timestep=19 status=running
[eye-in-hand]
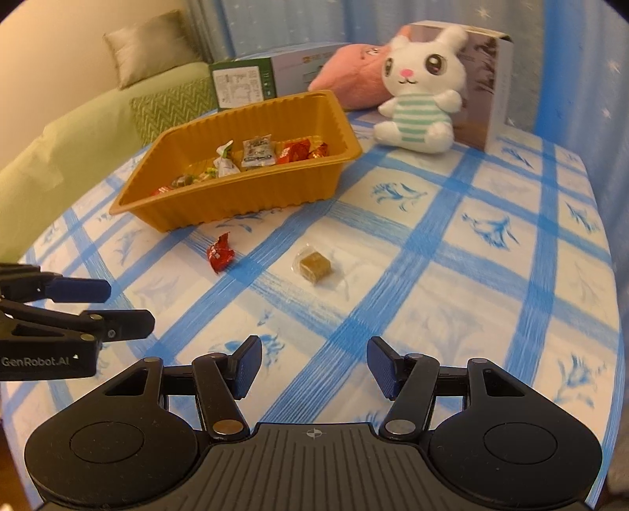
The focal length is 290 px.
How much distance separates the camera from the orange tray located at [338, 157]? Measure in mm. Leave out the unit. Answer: 244
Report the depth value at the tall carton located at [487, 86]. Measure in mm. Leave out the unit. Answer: 290
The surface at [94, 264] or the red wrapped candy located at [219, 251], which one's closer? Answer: red wrapped candy located at [219, 251]
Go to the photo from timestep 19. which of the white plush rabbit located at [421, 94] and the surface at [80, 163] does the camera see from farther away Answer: surface at [80, 163]
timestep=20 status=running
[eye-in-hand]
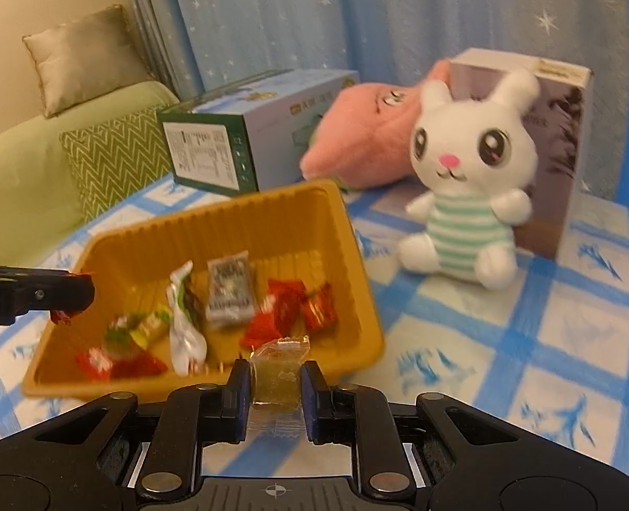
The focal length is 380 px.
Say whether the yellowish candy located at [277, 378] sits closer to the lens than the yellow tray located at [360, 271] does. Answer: Yes
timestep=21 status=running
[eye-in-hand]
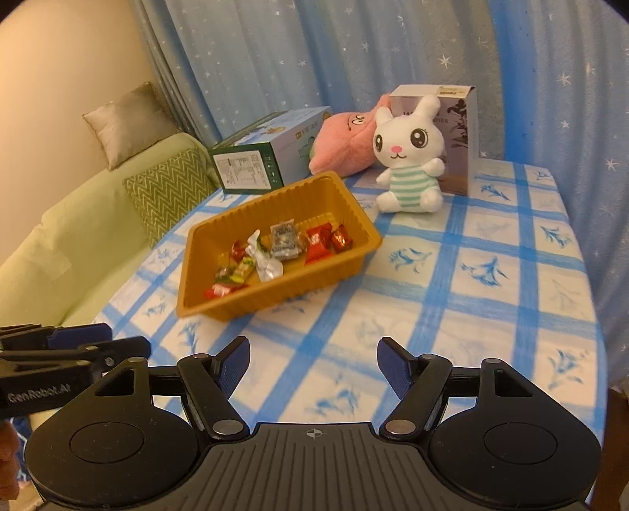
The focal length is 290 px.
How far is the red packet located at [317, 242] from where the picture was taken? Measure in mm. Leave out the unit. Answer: 419
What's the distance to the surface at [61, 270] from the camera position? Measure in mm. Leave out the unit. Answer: 1026
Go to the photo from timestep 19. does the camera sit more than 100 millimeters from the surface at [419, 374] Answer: No
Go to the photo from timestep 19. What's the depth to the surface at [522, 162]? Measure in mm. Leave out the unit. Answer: 338
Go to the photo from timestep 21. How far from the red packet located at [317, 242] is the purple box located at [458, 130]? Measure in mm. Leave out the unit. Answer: 295
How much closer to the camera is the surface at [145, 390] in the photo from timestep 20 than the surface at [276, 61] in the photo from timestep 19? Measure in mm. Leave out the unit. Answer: 205
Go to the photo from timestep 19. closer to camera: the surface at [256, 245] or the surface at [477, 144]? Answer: surface at [256, 245]
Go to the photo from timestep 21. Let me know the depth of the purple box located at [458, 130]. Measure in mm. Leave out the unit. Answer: 393
